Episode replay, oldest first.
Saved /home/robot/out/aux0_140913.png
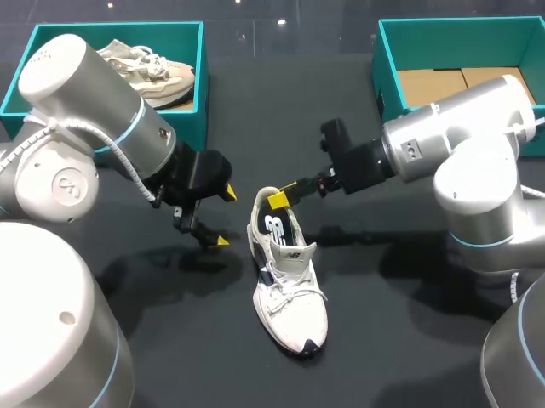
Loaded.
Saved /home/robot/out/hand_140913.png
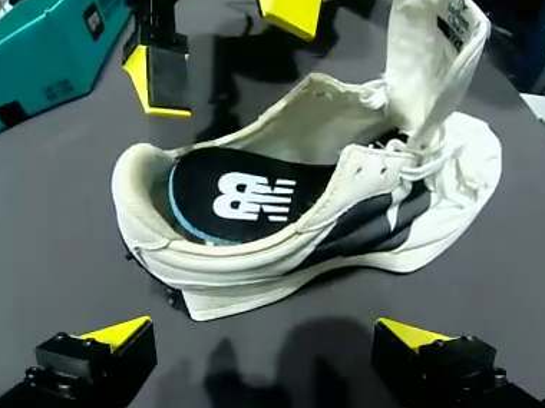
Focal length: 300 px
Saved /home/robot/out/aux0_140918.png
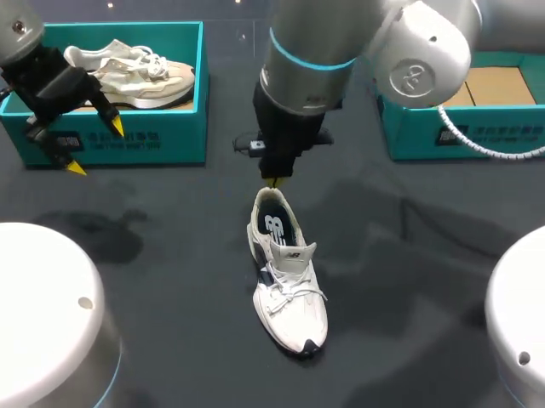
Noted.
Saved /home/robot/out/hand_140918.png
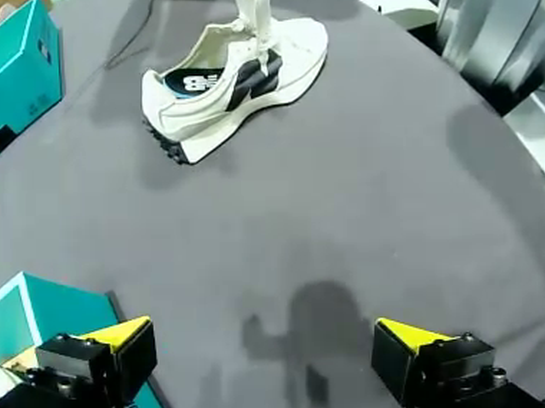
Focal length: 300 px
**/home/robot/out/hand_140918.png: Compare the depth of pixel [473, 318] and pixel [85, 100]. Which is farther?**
Pixel [85, 100].

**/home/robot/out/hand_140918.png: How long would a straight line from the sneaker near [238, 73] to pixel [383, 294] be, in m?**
Approximately 0.286 m.

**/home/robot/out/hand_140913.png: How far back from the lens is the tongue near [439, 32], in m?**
Approximately 0.118 m.

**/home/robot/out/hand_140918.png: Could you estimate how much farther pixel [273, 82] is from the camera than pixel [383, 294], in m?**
Approximately 0.062 m.

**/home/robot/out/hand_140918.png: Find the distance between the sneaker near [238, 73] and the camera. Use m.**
Approximately 0.315 m.

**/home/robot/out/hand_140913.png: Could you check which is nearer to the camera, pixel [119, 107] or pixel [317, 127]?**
Pixel [317, 127].

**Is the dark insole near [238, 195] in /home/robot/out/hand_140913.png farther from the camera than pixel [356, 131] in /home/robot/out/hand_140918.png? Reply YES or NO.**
NO.

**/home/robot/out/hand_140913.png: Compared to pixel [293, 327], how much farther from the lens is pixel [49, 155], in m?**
Approximately 0.105 m.

